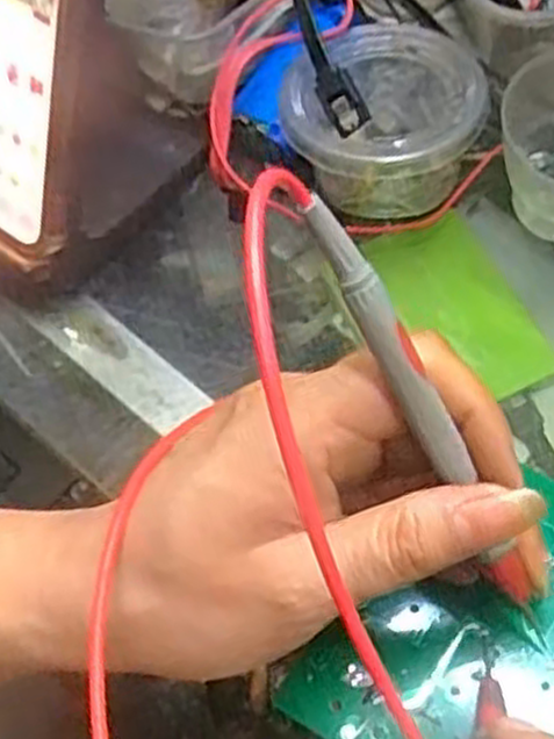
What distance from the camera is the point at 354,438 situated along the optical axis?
240 millimetres

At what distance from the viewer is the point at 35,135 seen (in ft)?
1.158

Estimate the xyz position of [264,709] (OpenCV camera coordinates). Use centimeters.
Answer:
(-0.6, 15.4, 39.9)

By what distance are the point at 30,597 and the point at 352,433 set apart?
0.108 meters

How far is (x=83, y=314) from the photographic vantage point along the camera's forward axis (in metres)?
0.384

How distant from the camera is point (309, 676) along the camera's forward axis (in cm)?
28.0

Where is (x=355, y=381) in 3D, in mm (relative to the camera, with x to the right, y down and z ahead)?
(21, 4, 239)

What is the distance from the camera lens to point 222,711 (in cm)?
40.4

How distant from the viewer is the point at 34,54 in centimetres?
34.0

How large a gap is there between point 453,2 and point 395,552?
1.002 ft

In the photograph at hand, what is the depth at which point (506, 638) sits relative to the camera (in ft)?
0.891

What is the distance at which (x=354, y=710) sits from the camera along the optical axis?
0.879ft

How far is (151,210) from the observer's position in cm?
40.1

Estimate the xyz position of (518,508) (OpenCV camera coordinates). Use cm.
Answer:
(6.2, 3.6, 22.6)
